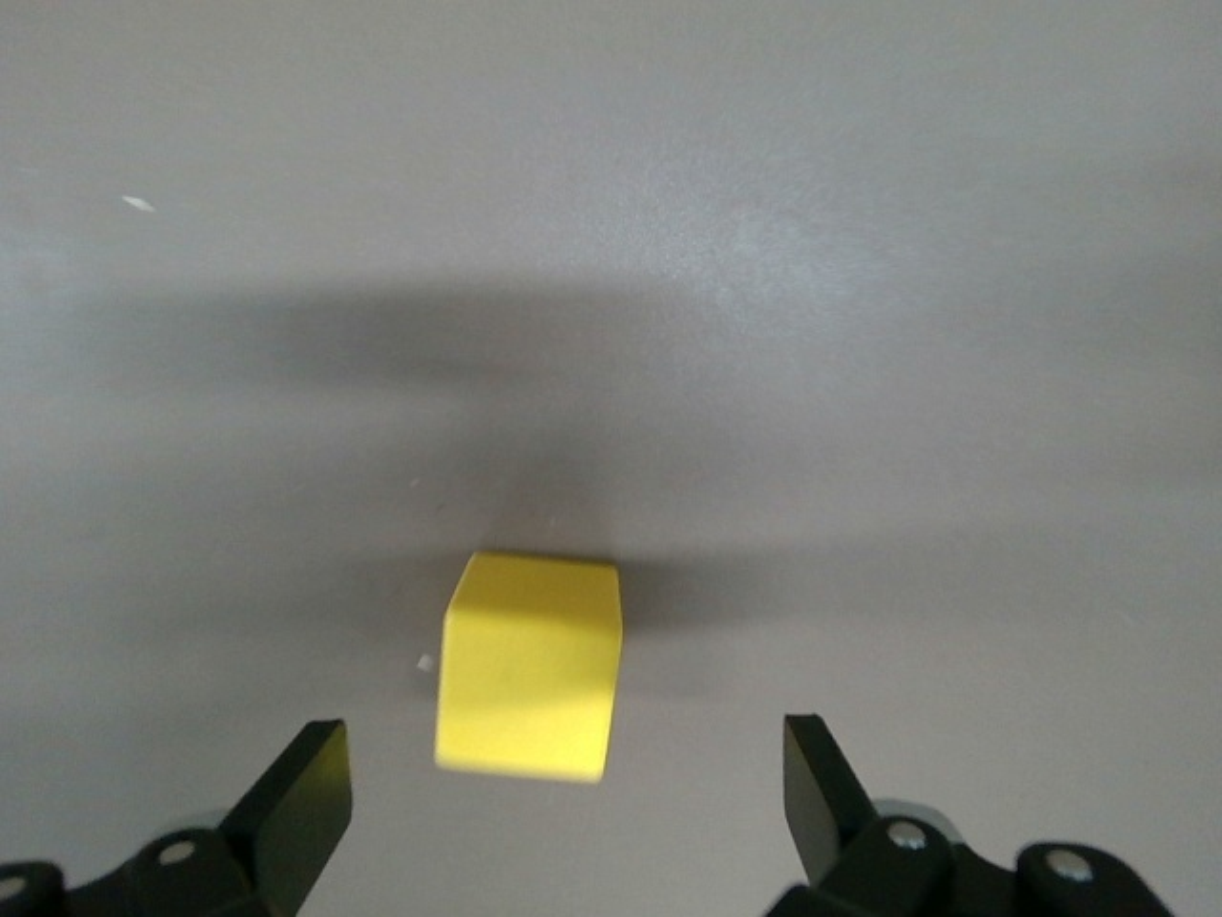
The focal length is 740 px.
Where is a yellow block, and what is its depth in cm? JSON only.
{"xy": [531, 639], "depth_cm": 21.0}
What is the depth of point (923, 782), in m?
0.277
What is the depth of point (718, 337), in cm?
24.0
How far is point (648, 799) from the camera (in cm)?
27.6
